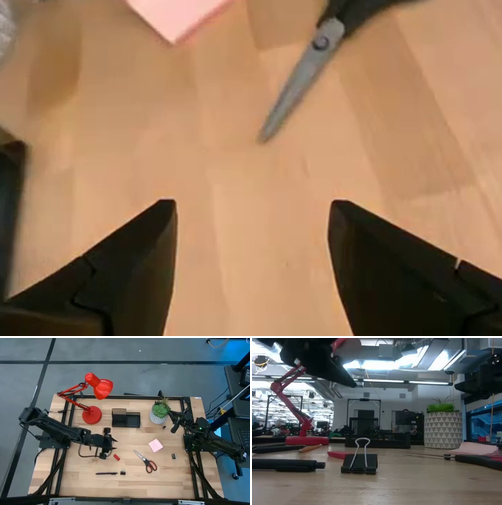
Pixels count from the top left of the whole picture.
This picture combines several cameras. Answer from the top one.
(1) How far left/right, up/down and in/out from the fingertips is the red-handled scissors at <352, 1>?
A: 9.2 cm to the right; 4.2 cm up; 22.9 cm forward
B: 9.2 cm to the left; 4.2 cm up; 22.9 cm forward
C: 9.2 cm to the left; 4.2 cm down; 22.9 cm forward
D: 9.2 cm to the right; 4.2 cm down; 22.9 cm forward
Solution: A: 9.2 cm to the right; 4.2 cm up; 22.9 cm forward
